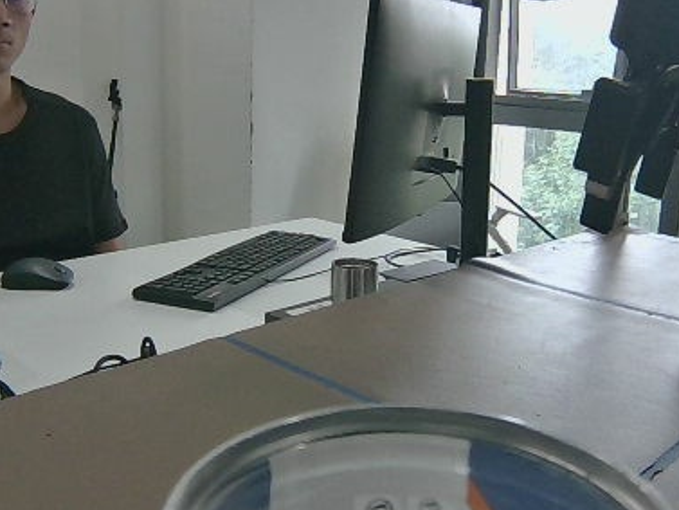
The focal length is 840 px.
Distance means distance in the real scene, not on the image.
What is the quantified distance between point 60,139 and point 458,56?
712 mm

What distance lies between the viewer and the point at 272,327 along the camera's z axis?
2.748 ft

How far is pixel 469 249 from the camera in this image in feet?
4.026

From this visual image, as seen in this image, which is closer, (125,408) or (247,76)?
(125,408)

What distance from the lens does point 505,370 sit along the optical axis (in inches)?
29.50

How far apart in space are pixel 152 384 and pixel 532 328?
0.391m

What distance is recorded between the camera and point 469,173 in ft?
3.953

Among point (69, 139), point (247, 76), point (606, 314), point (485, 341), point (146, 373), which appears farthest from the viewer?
point (247, 76)

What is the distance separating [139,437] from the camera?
60.2cm

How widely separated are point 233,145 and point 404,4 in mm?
1488

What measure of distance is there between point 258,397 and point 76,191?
95.2 centimetres

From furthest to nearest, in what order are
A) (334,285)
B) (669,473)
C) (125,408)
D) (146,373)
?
(334,285), (146,373), (125,408), (669,473)

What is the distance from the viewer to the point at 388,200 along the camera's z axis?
1.121 metres

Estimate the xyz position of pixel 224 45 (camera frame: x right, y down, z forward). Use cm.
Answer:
(-33.6, -60.9, 242.6)

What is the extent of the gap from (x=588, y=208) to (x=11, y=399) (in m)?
0.457

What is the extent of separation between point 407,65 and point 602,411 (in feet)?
1.902

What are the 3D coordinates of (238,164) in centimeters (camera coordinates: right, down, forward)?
(-29.9, -26.7, 247.8)

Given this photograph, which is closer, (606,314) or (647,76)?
(647,76)

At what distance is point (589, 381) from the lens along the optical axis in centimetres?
72.7

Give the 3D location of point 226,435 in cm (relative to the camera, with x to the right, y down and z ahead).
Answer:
(-8.2, 13.0, 60.9)

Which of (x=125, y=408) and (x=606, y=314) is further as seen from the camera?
(x=606, y=314)

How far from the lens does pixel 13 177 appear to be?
1.405m

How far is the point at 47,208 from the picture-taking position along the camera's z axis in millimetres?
1450
